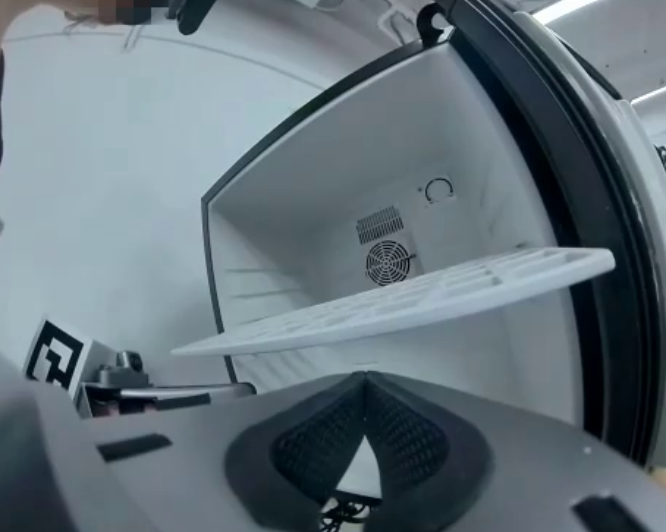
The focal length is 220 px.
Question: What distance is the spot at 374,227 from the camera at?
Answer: ~39.8 centimeters

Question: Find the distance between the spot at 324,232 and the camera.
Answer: ~45.9 centimeters

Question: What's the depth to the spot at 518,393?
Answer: ~25.3 centimeters

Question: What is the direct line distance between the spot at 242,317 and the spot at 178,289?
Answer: ~28.2 centimeters

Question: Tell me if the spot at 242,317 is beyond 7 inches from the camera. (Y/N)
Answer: Y

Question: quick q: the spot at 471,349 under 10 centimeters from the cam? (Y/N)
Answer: N

